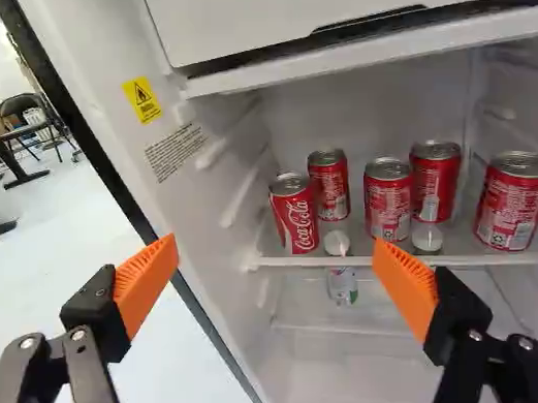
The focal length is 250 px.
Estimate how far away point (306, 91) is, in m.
0.469
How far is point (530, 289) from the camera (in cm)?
34.2
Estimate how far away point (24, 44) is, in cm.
14.3
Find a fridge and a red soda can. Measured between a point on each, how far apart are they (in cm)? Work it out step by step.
Fridge: pixel (214, 56), depth ≈ 20.6 cm
Red soda can: pixel (326, 164), depth ≈ 34.0 cm
Gap in the image plane ≈ 14.4 cm
Depth gap = 34.0 - 20.6 = 13.4 cm
Straight-line distance = sqrt(gap in the image plane^2 + depth gap^2) = sqrt(14.4^2 + 13.4^2) = 19.7 cm
